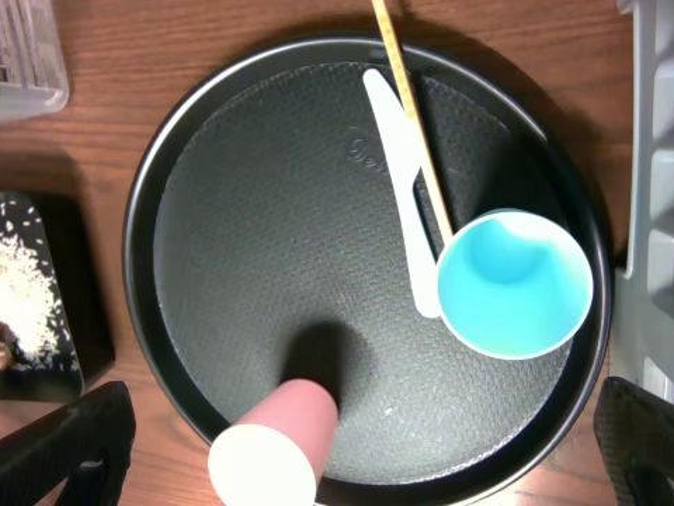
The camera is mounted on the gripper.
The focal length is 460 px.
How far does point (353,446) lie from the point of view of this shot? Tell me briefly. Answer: The estimated depth of point (353,446) from the camera is 14.7 inches.
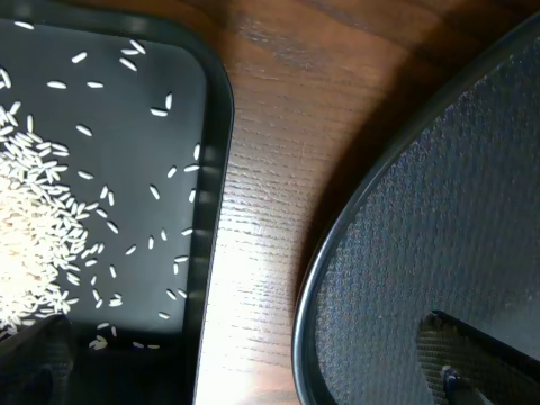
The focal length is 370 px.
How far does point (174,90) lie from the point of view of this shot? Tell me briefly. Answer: The estimated depth of point (174,90) from the camera is 5.6 inches.
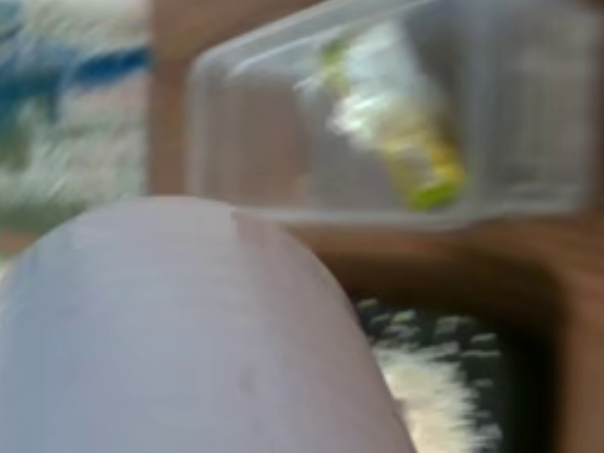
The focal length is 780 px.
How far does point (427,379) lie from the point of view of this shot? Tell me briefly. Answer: The estimated depth of point (427,379) from the camera is 21.3 inches.
